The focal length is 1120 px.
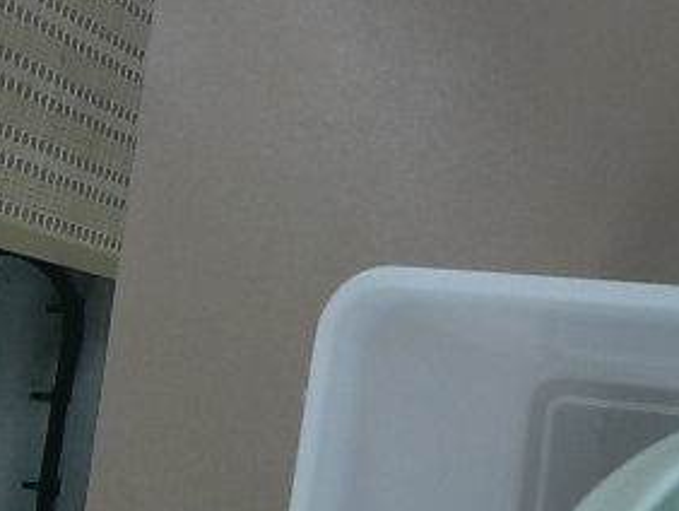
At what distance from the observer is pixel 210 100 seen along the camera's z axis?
15.58 inches

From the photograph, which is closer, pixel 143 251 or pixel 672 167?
pixel 672 167

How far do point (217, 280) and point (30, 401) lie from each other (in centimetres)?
97.8

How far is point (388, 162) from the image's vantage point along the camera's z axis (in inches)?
14.06

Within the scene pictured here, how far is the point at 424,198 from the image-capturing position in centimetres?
34.8

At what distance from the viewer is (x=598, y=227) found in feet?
1.047

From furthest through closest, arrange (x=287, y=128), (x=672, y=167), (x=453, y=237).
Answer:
(x=287, y=128) → (x=453, y=237) → (x=672, y=167)

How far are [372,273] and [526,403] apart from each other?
79 mm

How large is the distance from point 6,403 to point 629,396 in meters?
1.111

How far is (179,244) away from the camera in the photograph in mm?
390

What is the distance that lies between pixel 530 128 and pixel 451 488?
10.8 cm

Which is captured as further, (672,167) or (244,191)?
(244,191)

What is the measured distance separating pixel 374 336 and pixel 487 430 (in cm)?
5.5

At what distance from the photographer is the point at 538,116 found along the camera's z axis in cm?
33.4

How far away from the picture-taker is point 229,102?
39.2cm

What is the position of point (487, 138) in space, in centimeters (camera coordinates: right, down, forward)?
(4.6, -3.6, 34.1)

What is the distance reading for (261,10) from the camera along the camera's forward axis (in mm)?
393

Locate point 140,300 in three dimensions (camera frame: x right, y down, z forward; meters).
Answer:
(-0.068, 0.015, 0.393)

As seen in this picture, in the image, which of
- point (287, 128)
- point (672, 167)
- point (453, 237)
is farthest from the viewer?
point (287, 128)

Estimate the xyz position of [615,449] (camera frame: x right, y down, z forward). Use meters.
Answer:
(0.075, 0.053, 0.306)

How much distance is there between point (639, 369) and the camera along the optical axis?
0.292 meters

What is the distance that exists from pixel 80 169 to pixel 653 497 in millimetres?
848
